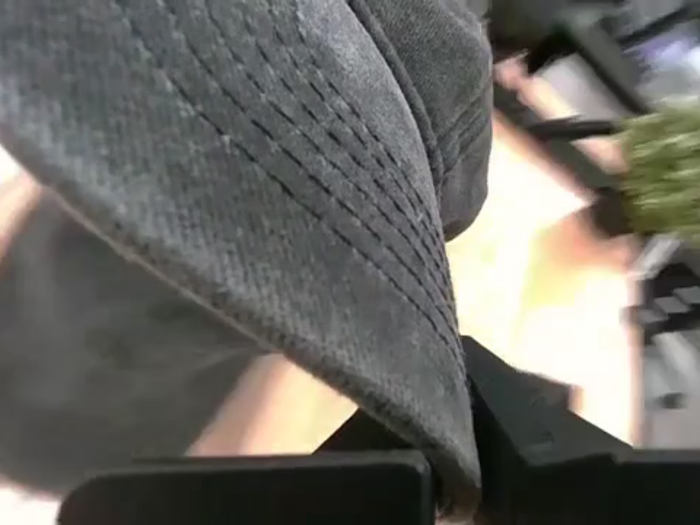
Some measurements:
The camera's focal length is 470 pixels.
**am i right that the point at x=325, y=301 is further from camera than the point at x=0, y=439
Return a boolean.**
False

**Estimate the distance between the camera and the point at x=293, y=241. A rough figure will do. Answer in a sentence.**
The point at x=293, y=241 is at a depth of 0.07m.

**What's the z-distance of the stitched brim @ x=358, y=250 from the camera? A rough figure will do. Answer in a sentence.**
The distance from the camera to the stitched brim @ x=358, y=250 is 0.07m.

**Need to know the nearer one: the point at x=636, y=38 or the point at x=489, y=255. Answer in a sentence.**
Out of the point at x=636, y=38 and the point at x=489, y=255, closest to the camera is the point at x=489, y=255.

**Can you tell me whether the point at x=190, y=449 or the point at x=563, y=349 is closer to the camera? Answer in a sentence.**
Looking at the point at x=190, y=449 and the point at x=563, y=349, what sits nearer the lens is the point at x=190, y=449.

